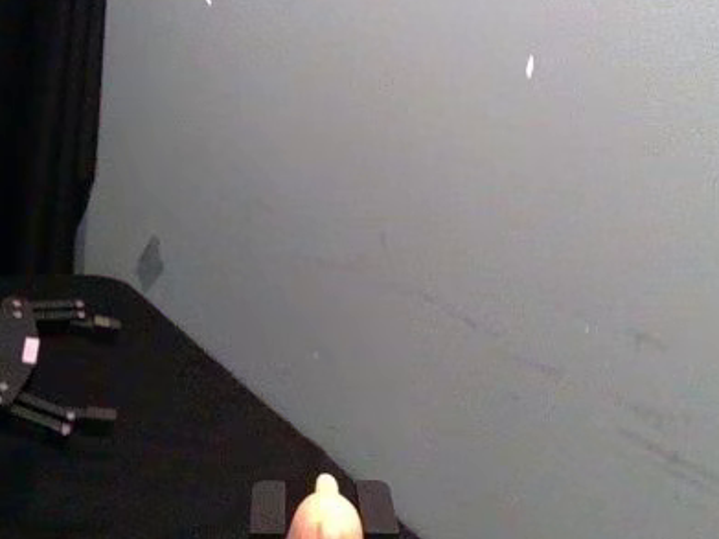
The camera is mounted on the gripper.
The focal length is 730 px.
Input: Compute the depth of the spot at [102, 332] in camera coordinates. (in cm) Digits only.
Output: 47.7
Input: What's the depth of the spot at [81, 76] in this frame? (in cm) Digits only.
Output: 97.5
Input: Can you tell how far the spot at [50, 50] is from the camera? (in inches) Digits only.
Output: 37.2
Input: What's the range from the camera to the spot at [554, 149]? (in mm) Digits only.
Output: 486
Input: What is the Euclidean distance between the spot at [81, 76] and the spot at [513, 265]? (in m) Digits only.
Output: 0.726
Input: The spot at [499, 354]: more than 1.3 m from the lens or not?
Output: No.
